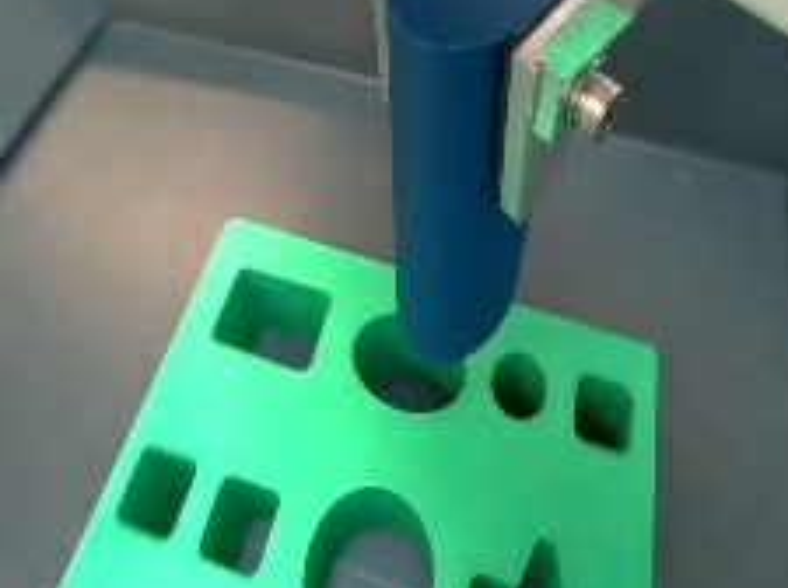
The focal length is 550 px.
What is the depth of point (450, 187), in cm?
13.7
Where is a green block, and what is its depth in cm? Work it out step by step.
Position in the image: (541, 456)
Edge pixels: (124, 455), (653, 455)
Size in the image = 653 − 124 = 529 px
True size ≈ 23.4 cm
Distance = focal length × true size / size in the image = 550 × 23.4 / 529 = 24.3 cm
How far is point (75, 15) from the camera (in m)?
0.427
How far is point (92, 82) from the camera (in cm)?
41.5
